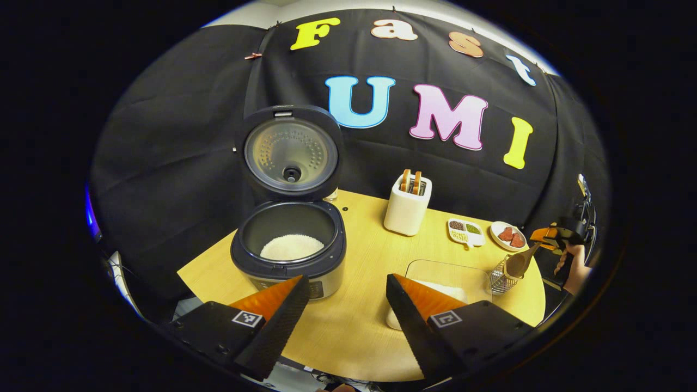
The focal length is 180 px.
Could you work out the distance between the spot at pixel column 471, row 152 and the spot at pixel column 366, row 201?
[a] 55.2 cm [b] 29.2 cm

a

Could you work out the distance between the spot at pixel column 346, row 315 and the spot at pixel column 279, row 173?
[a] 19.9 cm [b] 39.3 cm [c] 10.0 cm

b

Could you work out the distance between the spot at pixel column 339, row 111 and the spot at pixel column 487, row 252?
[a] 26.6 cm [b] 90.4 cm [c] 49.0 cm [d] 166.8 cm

b

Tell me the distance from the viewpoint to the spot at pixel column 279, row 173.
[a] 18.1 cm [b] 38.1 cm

b

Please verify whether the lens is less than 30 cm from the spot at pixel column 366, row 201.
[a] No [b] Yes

a

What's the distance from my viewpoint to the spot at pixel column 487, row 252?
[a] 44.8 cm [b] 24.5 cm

a

